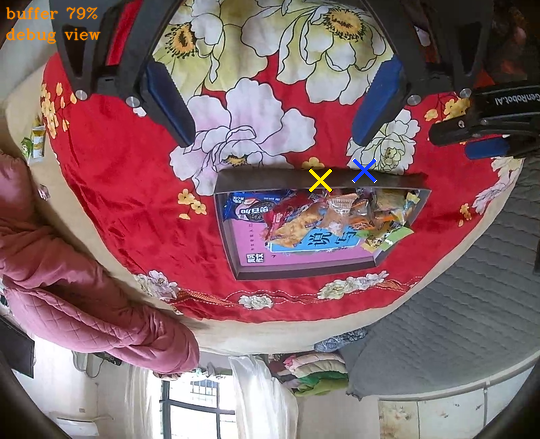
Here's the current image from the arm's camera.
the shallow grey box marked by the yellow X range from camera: 0.231m.
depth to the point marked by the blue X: 0.246m.
